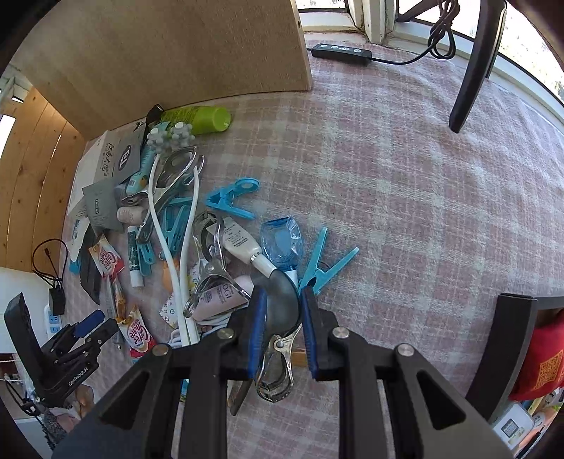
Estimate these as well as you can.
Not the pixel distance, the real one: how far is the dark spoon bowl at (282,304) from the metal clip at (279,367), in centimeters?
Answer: Approximately 5.3 centimeters
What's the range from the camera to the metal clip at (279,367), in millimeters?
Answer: Approximately 140 millimeters
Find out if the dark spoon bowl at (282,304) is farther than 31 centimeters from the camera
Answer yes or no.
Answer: No
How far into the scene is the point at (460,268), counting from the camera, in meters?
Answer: Approximately 0.126 meters
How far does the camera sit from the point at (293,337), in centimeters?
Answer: Approximately 13.8 centimeters
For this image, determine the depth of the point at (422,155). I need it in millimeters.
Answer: Approximately 145 millimeters
